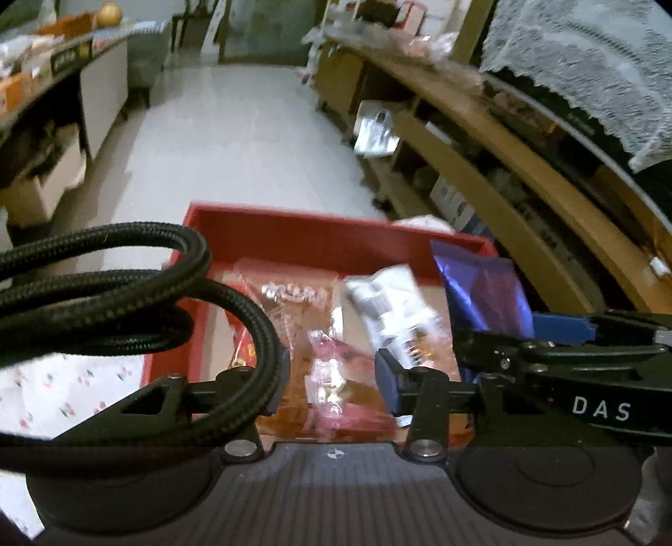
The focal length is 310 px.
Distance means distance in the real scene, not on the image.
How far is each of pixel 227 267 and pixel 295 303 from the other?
113 mm

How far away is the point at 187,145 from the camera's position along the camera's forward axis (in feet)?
3.068

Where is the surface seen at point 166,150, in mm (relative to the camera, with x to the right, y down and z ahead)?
(-588, -457, 894)

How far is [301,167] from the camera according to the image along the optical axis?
38.32 inches

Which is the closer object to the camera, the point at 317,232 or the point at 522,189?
the point at 317,232

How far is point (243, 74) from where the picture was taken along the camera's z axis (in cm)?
163.4

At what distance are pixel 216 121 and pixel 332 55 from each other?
22.02 inches

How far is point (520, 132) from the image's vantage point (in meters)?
0.519

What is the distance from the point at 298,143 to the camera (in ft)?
3.572

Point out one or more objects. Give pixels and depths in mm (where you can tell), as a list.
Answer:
- white-wrapped snack (395, 306): 266 mm
- black braided cable (125, 294)
- clear orange snack bag (318, 370)
- red tray (293, 227): 258 mm

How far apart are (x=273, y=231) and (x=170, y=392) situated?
0.196m

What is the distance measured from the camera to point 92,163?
2.497 ft

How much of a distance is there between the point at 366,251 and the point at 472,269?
0.442ft

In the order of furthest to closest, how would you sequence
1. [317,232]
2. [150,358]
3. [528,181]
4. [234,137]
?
[234,137], [528,181], [317,232], [150,358]

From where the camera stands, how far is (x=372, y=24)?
785 millimetres

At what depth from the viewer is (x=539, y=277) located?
1.353ft

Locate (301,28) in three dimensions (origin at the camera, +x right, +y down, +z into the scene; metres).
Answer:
(-0.280, -1.954, 1.804)

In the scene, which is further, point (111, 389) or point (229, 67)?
point (229, 67)
